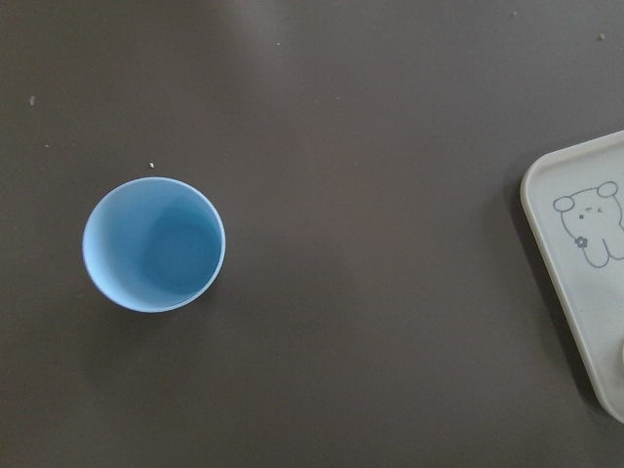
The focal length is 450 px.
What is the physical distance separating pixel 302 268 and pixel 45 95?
0.756 feet

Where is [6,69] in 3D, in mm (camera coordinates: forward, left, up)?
(335, 228, 124)

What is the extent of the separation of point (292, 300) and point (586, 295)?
22.8 cm

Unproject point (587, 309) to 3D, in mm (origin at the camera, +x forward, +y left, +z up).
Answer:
(349, -212, -56)

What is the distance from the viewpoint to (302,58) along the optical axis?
0.357m

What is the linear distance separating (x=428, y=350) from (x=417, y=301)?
36 mm

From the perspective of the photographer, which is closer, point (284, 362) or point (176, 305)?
point (176, 305)

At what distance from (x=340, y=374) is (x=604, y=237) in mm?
235

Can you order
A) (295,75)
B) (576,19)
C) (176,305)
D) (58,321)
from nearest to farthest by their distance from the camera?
(176,305) → (58,321) → (295,75) → (576,19)

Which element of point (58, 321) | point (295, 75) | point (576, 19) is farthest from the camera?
point (576, 19)

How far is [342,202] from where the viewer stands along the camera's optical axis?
345 millimetres

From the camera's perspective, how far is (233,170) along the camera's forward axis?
341mm

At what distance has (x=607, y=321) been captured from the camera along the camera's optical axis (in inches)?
13.77

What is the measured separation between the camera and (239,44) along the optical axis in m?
0.354

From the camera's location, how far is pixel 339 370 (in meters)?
0.329

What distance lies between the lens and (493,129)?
36.3 cm

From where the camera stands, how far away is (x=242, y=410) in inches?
12.59

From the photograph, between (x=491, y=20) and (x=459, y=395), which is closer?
(x=459, y=395)

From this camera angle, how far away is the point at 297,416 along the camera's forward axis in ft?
1.058

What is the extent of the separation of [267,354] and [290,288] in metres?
0.050

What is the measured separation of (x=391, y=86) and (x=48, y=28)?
26.6 centimetres

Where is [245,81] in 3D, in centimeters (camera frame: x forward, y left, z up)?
(35.0, 5.2, 12.0)

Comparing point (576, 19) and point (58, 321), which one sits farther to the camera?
point (576, 19)
